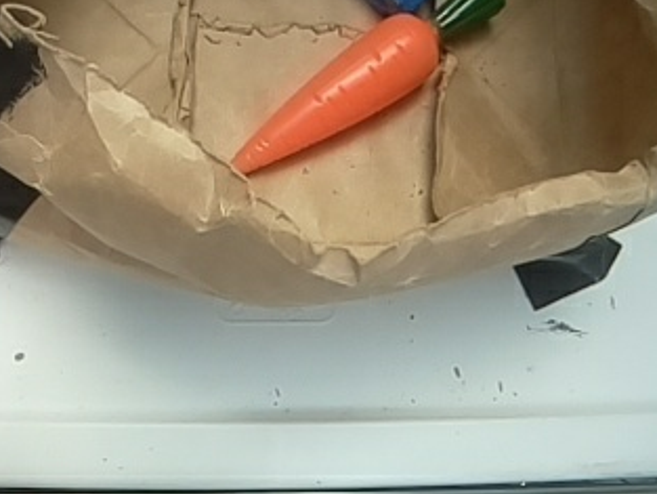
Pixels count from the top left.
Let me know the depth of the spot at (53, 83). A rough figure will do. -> 6 in
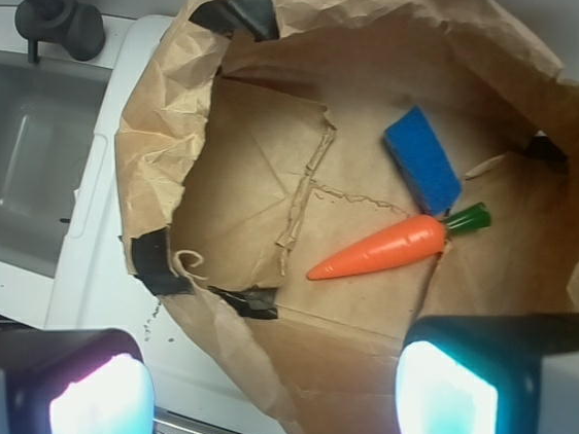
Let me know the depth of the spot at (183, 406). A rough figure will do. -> 9 in
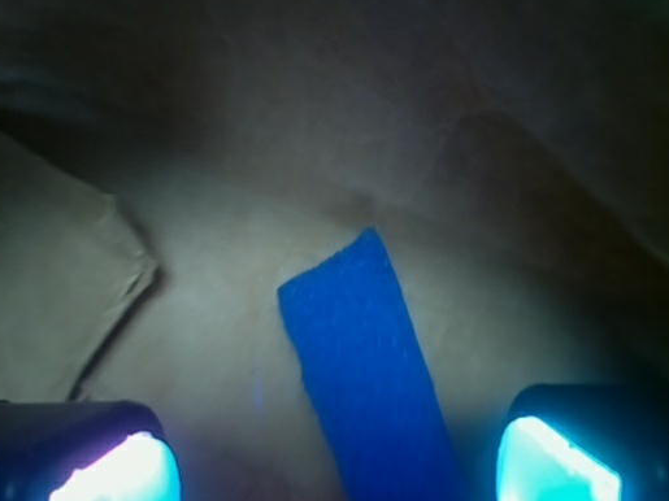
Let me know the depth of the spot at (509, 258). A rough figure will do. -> 4 in
